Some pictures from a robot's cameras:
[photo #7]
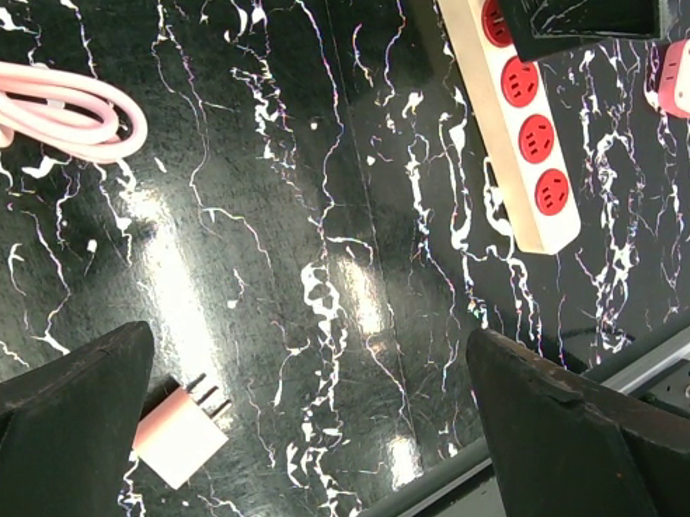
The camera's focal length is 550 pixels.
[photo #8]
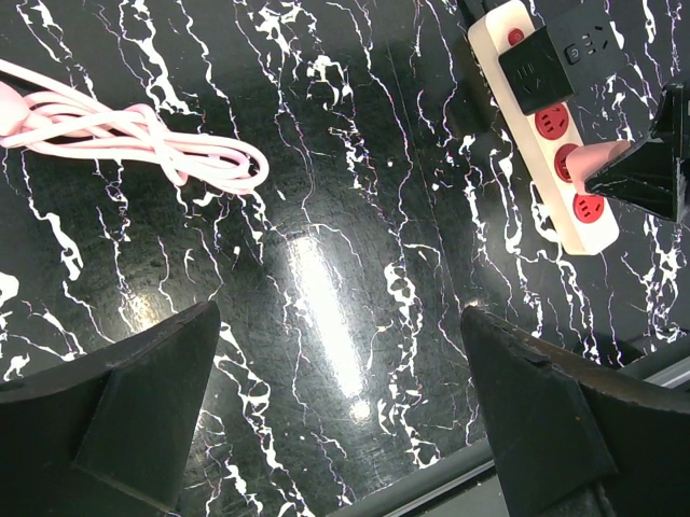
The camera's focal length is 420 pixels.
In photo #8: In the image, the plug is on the right.
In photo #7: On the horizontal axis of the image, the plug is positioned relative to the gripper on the left.
